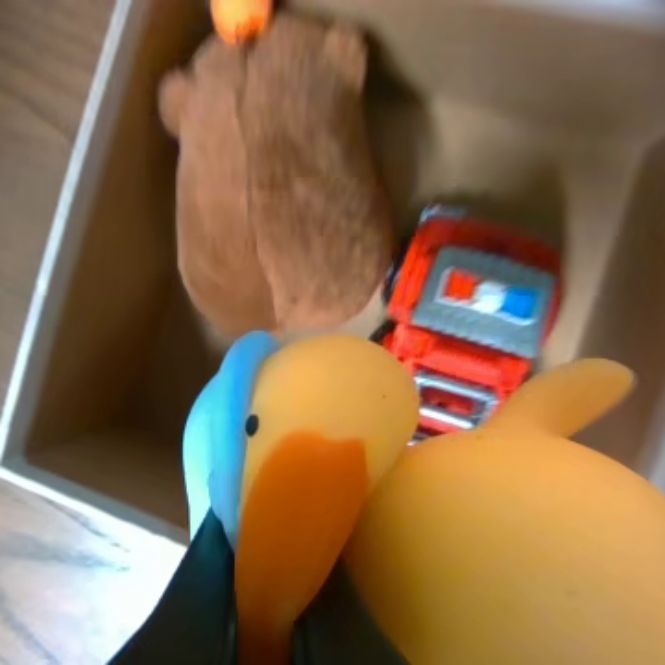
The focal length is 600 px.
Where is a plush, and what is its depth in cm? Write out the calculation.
Location: (283, 200)
Endpoints: (176, 186), (372, 162)
Apparent size = sqrt((372 - 176)^2 + (186 - 162)^2) = 197 px
True size: about 6.5 cm
Depth = focal length * true size / apparent size = 600 * 6.5 / 197 = 19.8 cm
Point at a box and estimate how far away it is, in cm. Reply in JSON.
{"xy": [603, 119], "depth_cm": 21.6}
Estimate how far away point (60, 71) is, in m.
0.29
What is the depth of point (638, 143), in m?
0.23
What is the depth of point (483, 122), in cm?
24.5
